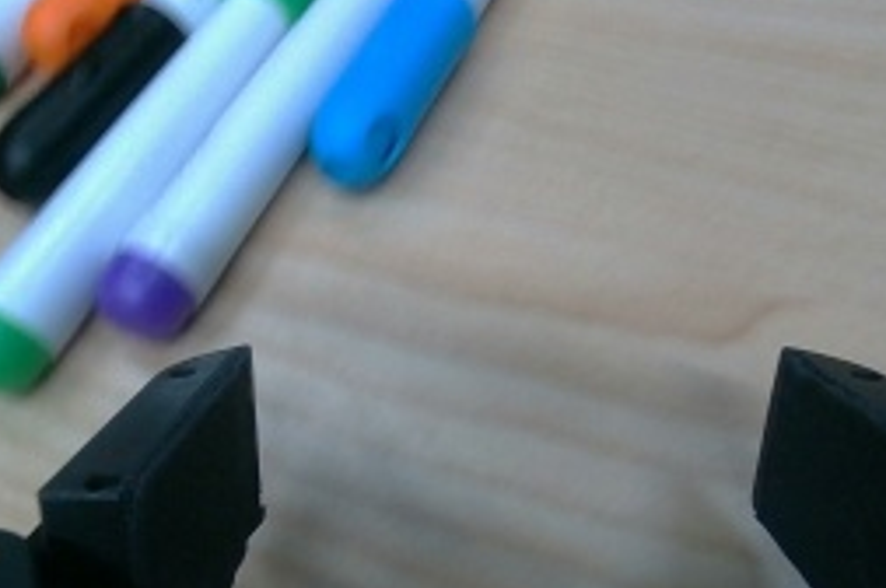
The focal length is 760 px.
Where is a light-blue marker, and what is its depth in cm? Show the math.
Location: (379, 99)
Edge pixels: (374, 33), (446, 77)
Span in pixels = √((446 - 374)² + (77 - 33)²) = 84 px
Real span ≈ 1.5 cm
Distance = focal length × real span / span in pixels = 760 × 1.5 / 84 = 13.6 cm
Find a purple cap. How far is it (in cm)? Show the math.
Location: (141, 302)
Edge pixels: (104, 276), (188, 319)
Span in pixels = √((188 - 104)² + (319 - 276)²) = 94 px
Real span ≈ 1.4 cm
Distance = focal length × real span / span in pixels = 760 × 1.4 / 94 = 11.3 cm
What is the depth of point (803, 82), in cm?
15.6
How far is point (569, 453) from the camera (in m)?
0.12
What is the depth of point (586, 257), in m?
0.14
